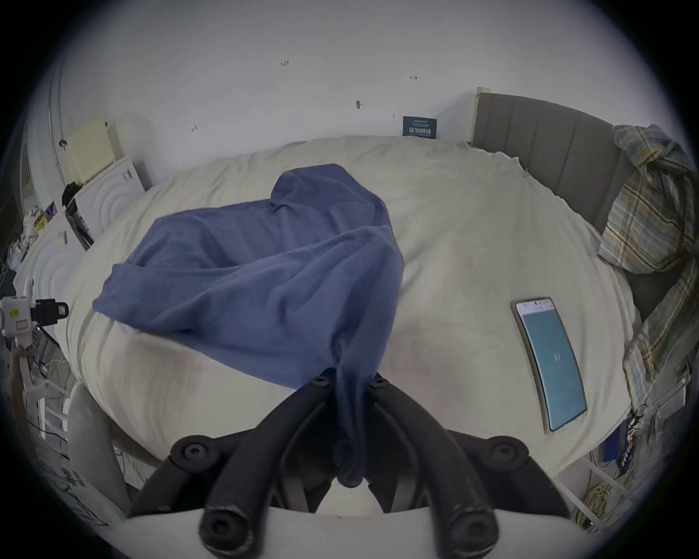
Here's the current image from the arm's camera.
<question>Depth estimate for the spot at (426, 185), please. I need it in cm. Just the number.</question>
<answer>38.6</answer>
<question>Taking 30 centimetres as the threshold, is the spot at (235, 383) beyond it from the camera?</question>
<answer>No.</answer>
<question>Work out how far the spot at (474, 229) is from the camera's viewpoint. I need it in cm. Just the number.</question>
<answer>28.3</answer>
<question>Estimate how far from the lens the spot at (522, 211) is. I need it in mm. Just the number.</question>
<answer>302</answer>
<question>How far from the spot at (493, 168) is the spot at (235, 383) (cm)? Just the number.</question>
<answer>73.2</answer>
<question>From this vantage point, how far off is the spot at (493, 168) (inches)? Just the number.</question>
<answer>17.6</answer>
